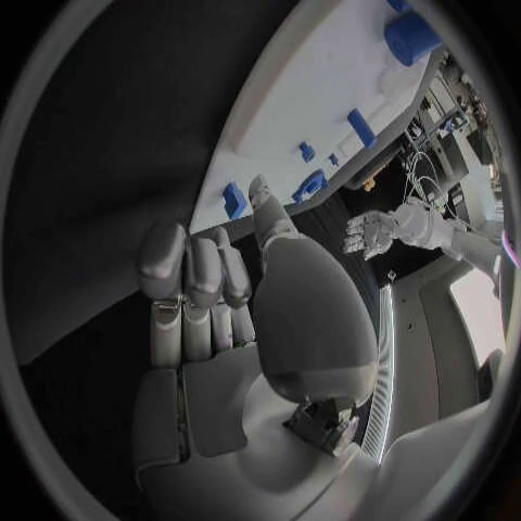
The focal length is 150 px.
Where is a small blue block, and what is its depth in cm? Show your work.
Position in the image: (236, 203)
Edge pixels: (224, 205), (242, 195)
Span in pixels = √((242 - 224)² + (205 - 195)²) = 21 px
Real span ≈ 2.0 cm
Depth = focal length · real span / span in pixels = 150 · 2.0 / 21 = 14.3 cm
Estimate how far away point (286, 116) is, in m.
0.079
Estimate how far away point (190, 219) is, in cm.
15.6
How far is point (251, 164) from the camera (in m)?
0.132
